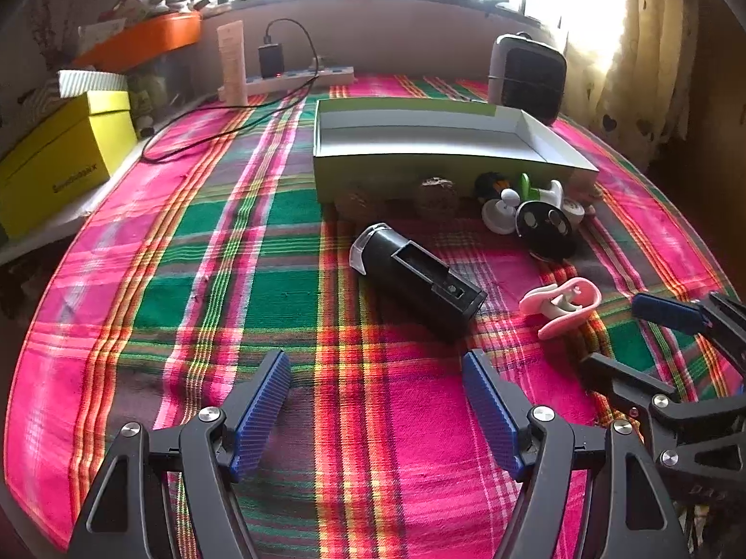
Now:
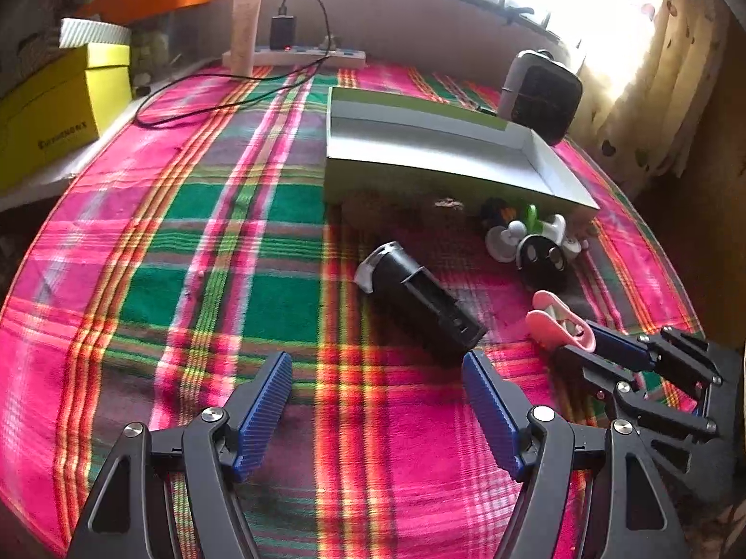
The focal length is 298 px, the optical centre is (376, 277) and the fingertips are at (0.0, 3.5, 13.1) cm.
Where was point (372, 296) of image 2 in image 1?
[366, 276]
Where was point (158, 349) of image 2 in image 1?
[167, 348]
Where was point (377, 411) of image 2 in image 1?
[377, 388]
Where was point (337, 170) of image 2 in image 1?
[325, 168]
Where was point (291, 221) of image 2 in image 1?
[288, 223]
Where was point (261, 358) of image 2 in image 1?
[261, 346]
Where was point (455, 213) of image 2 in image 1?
[446, 192]
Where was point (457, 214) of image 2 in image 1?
[449, 195]
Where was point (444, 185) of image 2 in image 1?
[433, 169]
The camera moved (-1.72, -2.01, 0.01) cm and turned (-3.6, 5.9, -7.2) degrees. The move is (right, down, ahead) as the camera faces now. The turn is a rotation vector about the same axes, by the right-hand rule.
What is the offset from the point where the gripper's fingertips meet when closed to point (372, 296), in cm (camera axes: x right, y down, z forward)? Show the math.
In image 1: (366, 276)
Lens distortion: small
Corrected for the turn = (366, 276) rotated by (3.6, -5.9, 7.2) degrees = (336, 254)
Parallax in y = 254 − 296 = -42 px
Pixels from centre = 254 − 277 = -23 px
Depth = (focal length × move down − pixels from centre × move ahead) ÷ parallax = (298 × (-2.01) − (-23) × 0.01) ÷ (-42) = (-598.98 − (-0.23)) ÷ (-42) = -598.75 ÷ (-42) = 14.3 cm
Right of the camera = (x − centre x) × depth ÷ focal length = (372 − 376) × 14.3 ÷ 298 = -0.2 cm
Down from the camera = (y − centre y) × depth ÷ focal length = (296 − 277) × 14.3 ÷ 298 = 0.9 cm
From the fingertips = (right, down, depth) − fingertips = (-0.2, 0.9, 14.3) − (0.0, 3.5, 13.1) = (-0.2, -2.6, 1.2) cm
Between the fingers? no
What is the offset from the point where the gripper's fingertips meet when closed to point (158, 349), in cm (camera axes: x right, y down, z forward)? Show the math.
In image 1: (167, 348)
Lens distortion: too large to triangulate
Depth ≈ 11.1 cm
Right of the camera ≈ -10.5 cm
Down from the camera ≈ 3.4 cm
From the fingertips = (right, down, depth) − fingertips = (-10.5, 3.4, 11.1) − (0.0, 3.5, 13.1) = (-10.5, -0.1, -2.0) cm
Between the fingers? no
